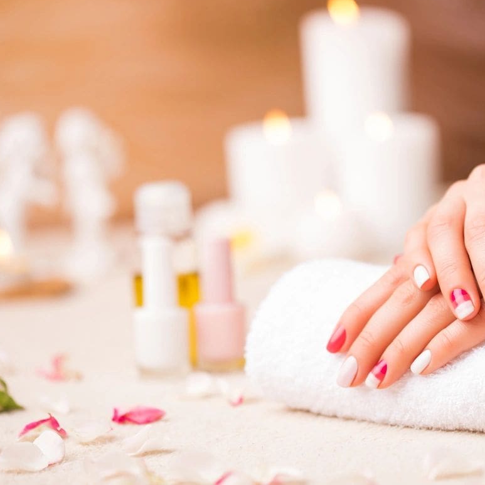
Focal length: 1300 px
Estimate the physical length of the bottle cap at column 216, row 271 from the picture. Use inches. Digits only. 1.4
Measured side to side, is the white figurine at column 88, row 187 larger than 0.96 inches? yes
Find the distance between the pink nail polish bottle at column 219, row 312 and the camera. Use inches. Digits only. 27.6
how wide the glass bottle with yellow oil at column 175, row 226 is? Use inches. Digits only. 1.4
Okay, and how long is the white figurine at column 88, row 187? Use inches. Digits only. 5.2
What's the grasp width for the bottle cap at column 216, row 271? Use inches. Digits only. 0.7
